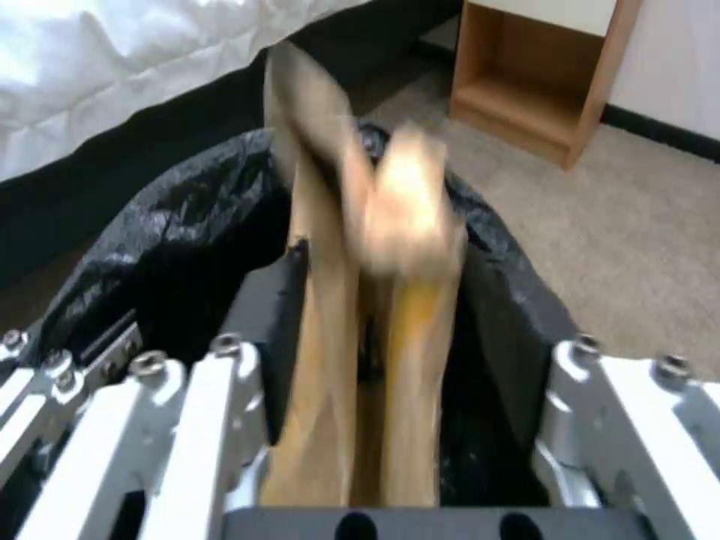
Tell me the distance between the camera and the black liner @ (166, 248). Use meters.
=> 0.167m
what depth is the spot at (4, 265) at
Use meters.
=> 0.493m
Can you tell how far the spot at (35, 161) is from the camera in meters?
=> 0.454m
Let me know how far beyond the spot at (112, 114) the spot at (250, 60) sits along the viewing direction. Use meters.
=> 0.127m
Which is at less depth: the spot at (639, 340) or the spot at (532, 106)?
=> The spot at (639, 340)
Quick one: depth of the spot at (33, 397) in meters?
=> 0.127m
Next, the distance between the spot at (35, 161) and the black liner @ (166, 248). Use meters.
=> 0.438m
What's the distance between the spot at (4, 265) and the spot at (639, 340) in meters?
=> 1.053m
